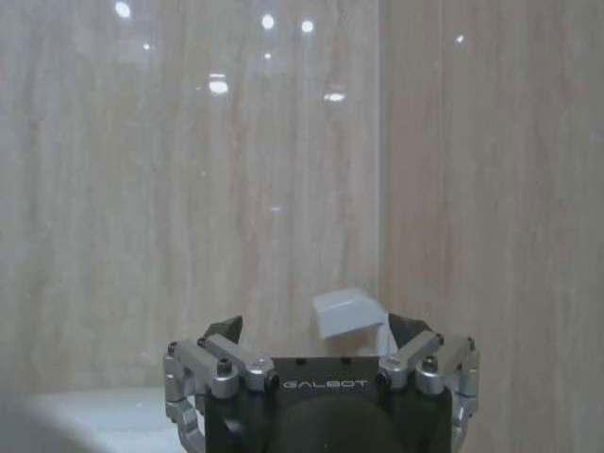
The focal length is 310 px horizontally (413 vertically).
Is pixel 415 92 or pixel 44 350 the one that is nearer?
pixel 415 92

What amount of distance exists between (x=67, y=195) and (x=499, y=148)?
2.426 feet

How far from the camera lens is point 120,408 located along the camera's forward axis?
0.484m

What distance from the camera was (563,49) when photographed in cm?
24.1

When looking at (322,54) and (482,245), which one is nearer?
(482,245)

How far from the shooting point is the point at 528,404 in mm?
269

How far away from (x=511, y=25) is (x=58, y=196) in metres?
0.770

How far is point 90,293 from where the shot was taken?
599 mm

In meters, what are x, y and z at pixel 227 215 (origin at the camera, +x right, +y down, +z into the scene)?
(-0.160, -0.026, 0.635)

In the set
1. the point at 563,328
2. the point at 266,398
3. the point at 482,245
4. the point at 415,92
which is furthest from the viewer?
the point at 415,92

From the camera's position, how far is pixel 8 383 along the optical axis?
575mm

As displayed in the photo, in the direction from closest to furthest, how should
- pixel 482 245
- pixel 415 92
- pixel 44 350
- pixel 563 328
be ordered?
pixel 563 328 < pixel 482 245 < pixel 415 92 < pixel 44 350

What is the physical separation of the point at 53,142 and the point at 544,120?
80.0cm

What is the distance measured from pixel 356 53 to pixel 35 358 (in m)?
0.809

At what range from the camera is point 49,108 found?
24.34 inches

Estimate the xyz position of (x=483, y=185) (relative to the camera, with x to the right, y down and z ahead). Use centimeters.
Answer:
(19.6, -3.9, 33.3)

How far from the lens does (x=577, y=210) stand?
0.750 ft

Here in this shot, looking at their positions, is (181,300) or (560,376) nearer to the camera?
(560,376)

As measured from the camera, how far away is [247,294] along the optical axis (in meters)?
0.627

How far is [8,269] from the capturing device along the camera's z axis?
589 mm

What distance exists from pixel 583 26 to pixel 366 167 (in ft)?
1.497

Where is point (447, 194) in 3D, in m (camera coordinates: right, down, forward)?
(0.190, -0.038, 0.405)

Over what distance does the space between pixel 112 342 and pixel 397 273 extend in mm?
559
